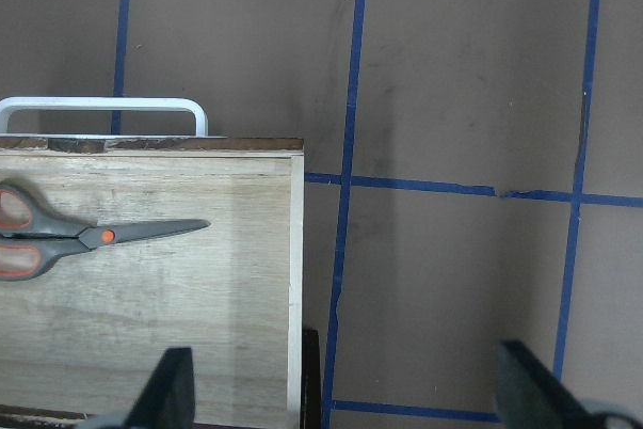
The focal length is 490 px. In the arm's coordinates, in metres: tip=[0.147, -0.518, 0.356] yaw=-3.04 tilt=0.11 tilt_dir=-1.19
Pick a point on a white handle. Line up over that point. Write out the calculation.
White handle: at (1, 111)
Where the gripper would land: (327, 232)
Gap right in the image ≈ -0.256 m
Gap up in the image ≈ 0.115 m
Image right, in the arm's axes = (cos(yaw), sin(yaw)) = (cos(-3.04), sin(-3.04)) = (-0.995, -0.101)
Image up, in the arm's axes = (-sin(yaw), cos(yaw)) = (0.101, -0.995)
Move = gap right · image right + gap up · image up = -0.256 · (-0.995, -0.101) + 0.115 · (0.101, -0.995) = (0.266, -0.089) m
New position = tip + move = (0.147, -0.518) + (0.266, -0.089) = (0.413, -0.607) m
Distance to move = √(0.266² + (-0.089)²) = 0.280 m
Lined up before moving (within 0.02 m)? 0.280 ≥ 0.02, so no
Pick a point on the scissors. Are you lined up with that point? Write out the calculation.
Scissors: at (35, 239)
Where the gripper would land: (327, 232)
Gap right in the image ≈ -0.238 m
Gap up in the image ≈ 0.012 m
Image right, in the arm's axes = (cos(yaw), sin(yaw)) = (cos(-3.04), sin(-3.04)) = (-0.995, -0.101)
Image up, in the arm's axes = (-sin(yaw), cos(yaw)) = (0.101, -0.995)
Move = gap right · image right + gap up · image up = -0.238 · (-0.995, -0.101) + 0.012 · (0.101, -0.995) = (0.238, 0.012) m
New position = tip + move = (0.147, -0.518) + (0.238, 0.012) = (0.385, -0.506) m
Distance to move = √(0.238² + 0.012²) = 0.238 m
Lined up (within 0.02 m)? 0.238 ≥ 0.02, so no
